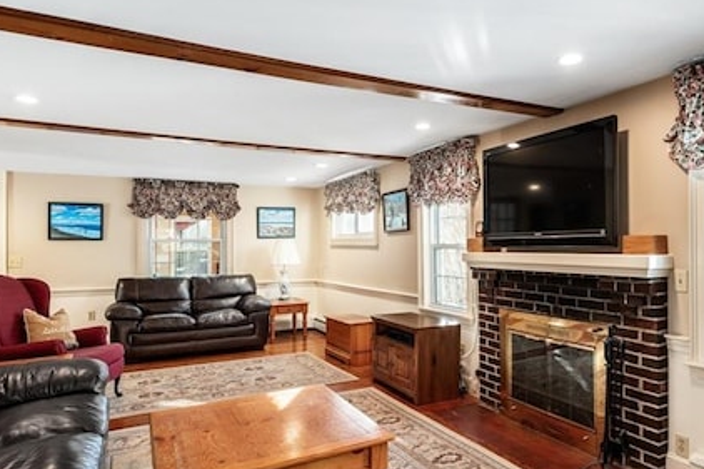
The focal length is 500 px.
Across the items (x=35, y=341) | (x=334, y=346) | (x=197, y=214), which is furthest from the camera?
(x=197, y=214)

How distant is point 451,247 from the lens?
4.68 metres

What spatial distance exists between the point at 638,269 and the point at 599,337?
0.54 metres

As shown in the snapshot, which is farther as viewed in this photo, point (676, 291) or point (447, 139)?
point (447, 139)

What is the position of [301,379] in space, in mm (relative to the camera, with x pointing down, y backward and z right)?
(1370, -4780, -457)

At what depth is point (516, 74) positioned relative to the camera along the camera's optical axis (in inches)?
103

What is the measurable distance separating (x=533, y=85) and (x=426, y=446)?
89.1 inches

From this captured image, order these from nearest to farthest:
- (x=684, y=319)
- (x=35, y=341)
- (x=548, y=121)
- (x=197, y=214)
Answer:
(x=684, y=319) < (x=548, y=121) < (x=35, y=341) < (x=197, y=214)

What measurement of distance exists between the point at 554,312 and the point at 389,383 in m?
1.73

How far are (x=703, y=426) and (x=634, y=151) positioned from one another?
5.03ft

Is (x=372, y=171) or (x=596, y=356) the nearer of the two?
(x=596, y=356)

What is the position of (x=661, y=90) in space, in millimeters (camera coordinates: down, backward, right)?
(-788, -2585, 1698)

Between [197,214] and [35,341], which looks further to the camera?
[197,214]

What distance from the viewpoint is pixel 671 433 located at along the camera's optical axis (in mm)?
2491

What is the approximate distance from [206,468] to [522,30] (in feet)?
7.14

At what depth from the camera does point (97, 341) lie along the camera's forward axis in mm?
4558

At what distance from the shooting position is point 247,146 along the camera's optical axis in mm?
4676

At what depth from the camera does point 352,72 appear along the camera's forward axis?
2698 millimetres

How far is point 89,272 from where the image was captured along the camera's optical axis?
6916mm

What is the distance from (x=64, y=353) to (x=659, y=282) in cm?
407

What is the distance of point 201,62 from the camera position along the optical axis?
8.23ft

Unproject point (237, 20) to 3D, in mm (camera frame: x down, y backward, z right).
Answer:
(-865, -2156, -450)

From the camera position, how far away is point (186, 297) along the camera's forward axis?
6.41 m
